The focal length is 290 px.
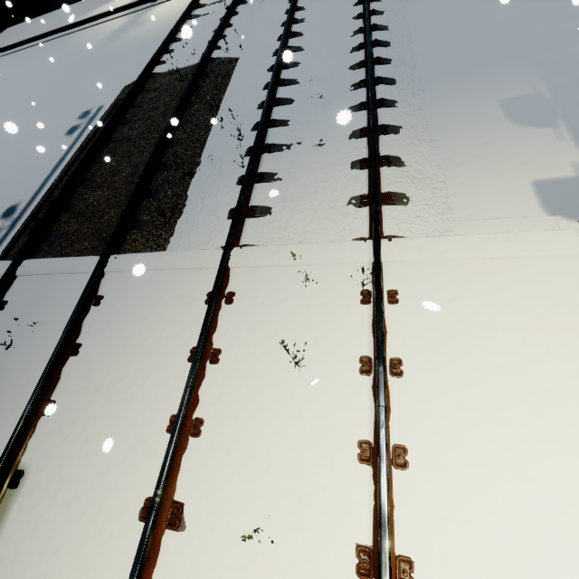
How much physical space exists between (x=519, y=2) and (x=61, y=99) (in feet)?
45.6

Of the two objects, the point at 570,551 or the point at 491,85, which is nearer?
the point at 570,551

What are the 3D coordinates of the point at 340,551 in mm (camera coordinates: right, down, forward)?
(421, 2157, 2385)

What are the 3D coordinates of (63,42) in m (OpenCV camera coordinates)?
(-11.41, -12.51, 14.63)

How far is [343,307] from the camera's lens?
3.45m

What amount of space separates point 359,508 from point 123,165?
305 inches

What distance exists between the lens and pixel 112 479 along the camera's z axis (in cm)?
313

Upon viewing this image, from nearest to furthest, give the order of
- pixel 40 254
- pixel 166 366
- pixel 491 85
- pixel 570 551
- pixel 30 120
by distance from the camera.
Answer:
1. pixel 570 551
2. pixel 166 366
3. pixel 491 85
4. pixel 40 254
5. pixel 30 120

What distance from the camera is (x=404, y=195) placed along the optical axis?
415cm

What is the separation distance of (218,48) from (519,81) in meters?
8.10

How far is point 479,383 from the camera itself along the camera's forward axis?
2732 millimetres

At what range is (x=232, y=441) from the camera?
301 centimetres

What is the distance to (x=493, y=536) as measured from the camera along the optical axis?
2219mm

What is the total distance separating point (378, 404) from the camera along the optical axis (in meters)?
2.70

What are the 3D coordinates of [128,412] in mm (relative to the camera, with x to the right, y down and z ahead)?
(-1923, 1468, 3467)

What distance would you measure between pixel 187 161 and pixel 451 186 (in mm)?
5094

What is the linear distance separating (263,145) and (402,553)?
5.95 m

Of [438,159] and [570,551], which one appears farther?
[438,159]

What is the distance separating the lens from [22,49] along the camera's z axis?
1608 cm

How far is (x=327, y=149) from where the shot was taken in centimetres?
508

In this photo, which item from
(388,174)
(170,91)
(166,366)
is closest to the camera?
(166,366)

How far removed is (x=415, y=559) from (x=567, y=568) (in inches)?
40.1
